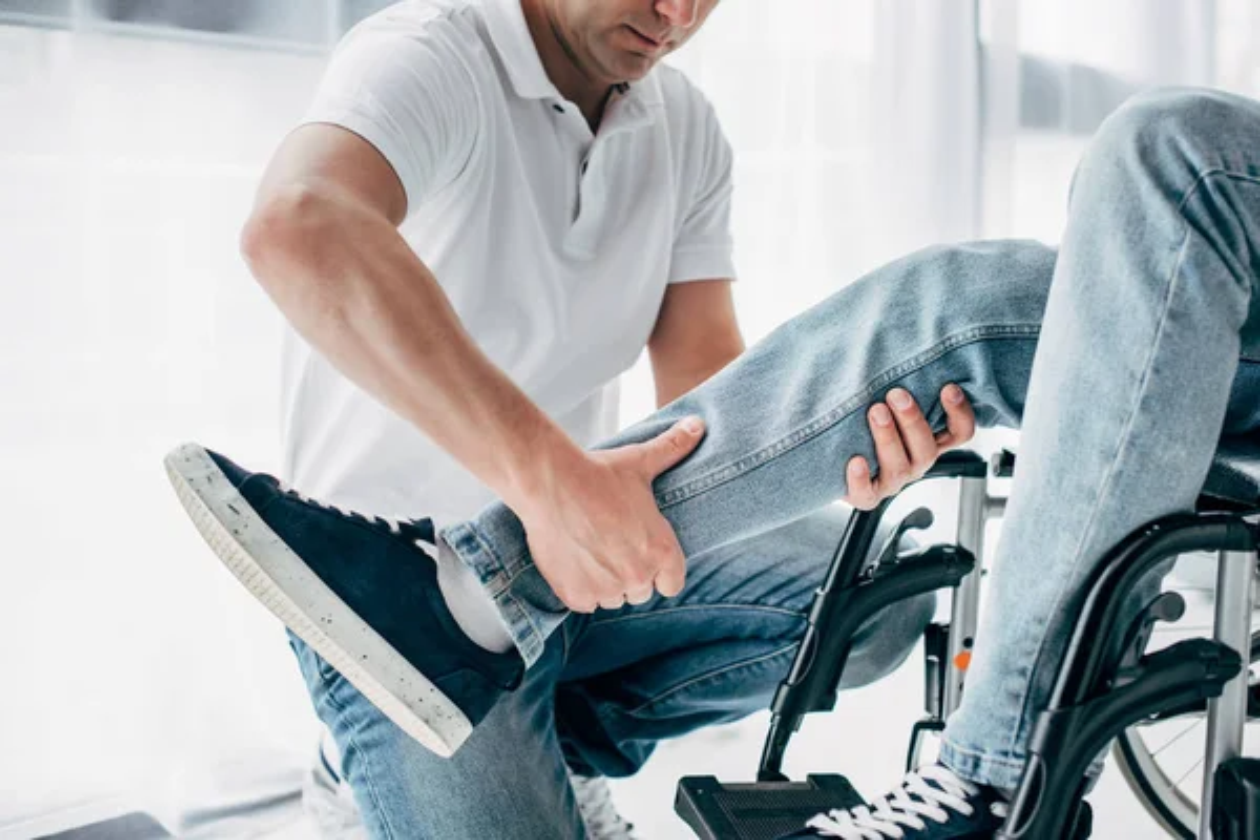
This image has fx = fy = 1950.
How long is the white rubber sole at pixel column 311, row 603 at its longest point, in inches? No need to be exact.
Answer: I make the white rubber sole at pixel column 311, row 603 about 11 inches.
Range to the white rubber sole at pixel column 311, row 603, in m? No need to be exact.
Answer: I'd say 1.34 meters.
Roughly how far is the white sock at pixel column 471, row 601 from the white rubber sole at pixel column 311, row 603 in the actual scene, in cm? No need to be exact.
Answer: I'd say 12 centimeters.
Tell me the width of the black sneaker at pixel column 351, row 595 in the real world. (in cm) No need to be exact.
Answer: 11 centimeters or so.
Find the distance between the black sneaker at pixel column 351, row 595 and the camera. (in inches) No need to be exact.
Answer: 53 inches from the camera.
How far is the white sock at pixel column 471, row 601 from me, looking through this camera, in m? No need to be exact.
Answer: The white sock at pixel column 471, row 601 sits about 1.40 meters away.
